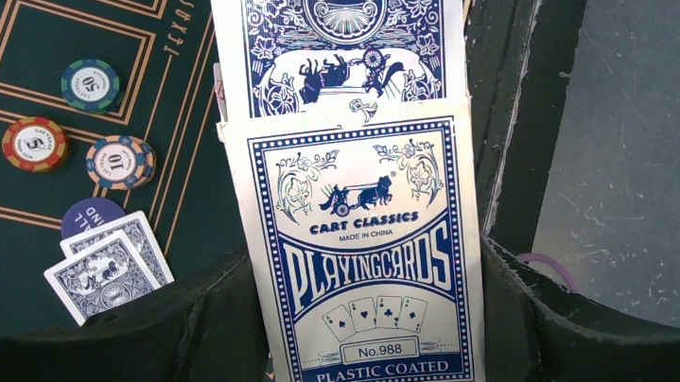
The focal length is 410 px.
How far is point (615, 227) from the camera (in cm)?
39.2
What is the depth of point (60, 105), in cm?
31.6
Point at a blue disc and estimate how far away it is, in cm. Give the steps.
Pixel: (89, 218)
Edge pixels: (82, 199), (93, 227)
Size in pixels = sqrt((93 - 82)**2 + (227 - 199)**2) = 30 px
Physical size ~ 2.4 cm
Distance = focal length * physical size / size in pixels = 410 * 2.4 / 30 = 32.8 cm
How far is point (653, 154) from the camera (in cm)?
40.3
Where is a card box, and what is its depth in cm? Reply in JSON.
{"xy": [355, 261], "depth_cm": 10.9}
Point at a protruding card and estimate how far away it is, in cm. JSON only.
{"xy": [340, 26], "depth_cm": 10.3}
